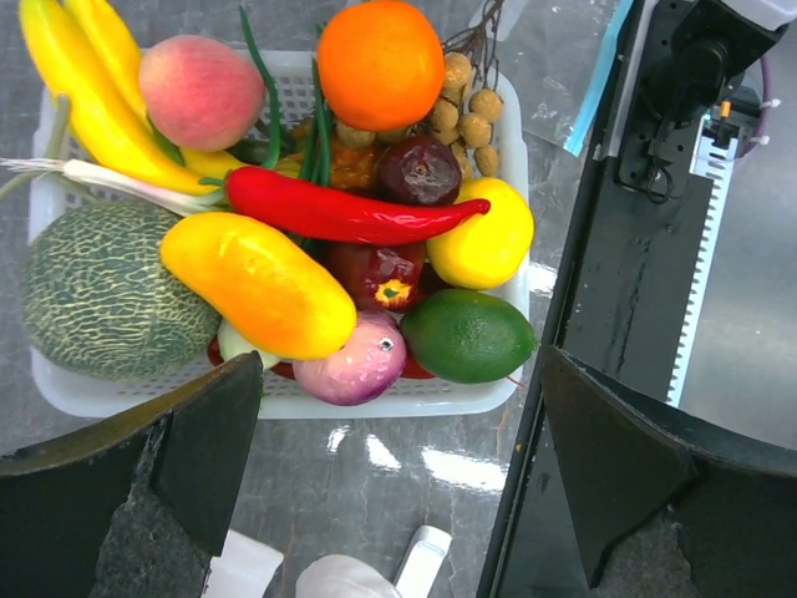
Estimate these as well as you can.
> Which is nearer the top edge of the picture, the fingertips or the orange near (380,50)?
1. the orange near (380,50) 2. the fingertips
1
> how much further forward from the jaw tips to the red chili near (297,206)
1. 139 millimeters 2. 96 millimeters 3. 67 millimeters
1
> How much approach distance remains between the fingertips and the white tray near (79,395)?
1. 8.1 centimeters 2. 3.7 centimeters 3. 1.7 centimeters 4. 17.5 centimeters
1
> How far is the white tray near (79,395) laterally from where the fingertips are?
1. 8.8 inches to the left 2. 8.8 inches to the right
1
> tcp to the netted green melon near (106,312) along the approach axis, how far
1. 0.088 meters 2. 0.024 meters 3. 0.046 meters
1
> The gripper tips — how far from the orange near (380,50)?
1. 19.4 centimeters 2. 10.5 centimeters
1
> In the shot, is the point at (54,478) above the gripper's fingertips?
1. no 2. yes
1
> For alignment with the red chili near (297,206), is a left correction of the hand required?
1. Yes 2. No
1
